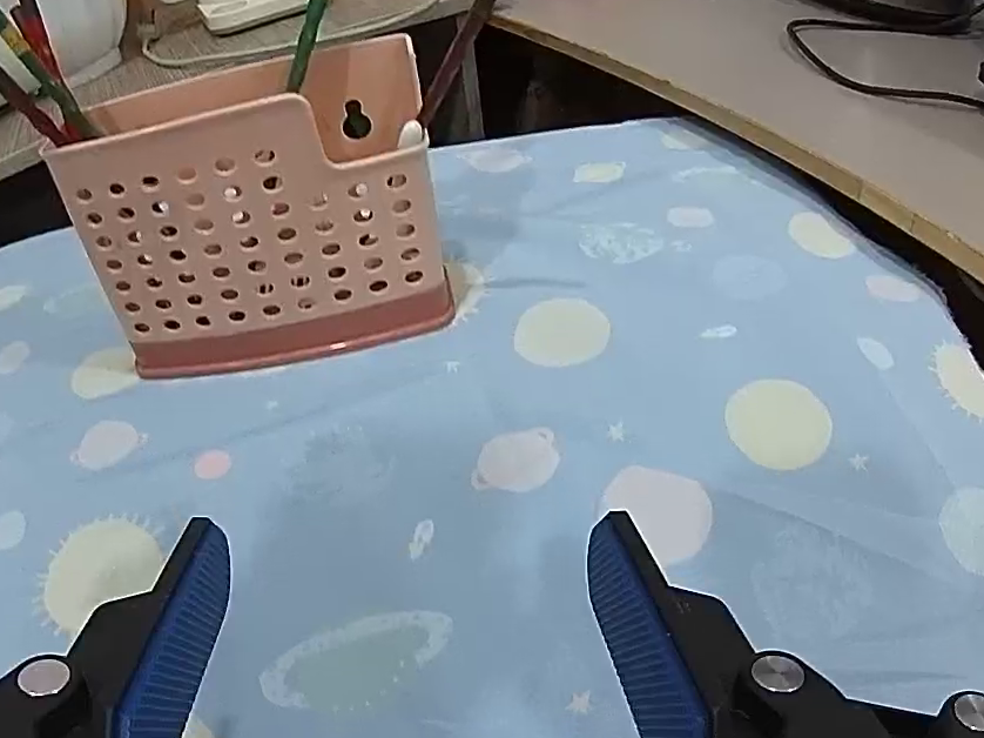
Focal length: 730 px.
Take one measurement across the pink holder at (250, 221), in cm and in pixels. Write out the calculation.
Actual size ≈ 15.9 cm
Opposite edges: (222, 71), (283, 363)
Size in the image = √((283 − 222)² + (363 − 71)²) = 298 px
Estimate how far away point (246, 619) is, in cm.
27.4
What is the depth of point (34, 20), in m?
0.319
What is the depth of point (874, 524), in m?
0.252
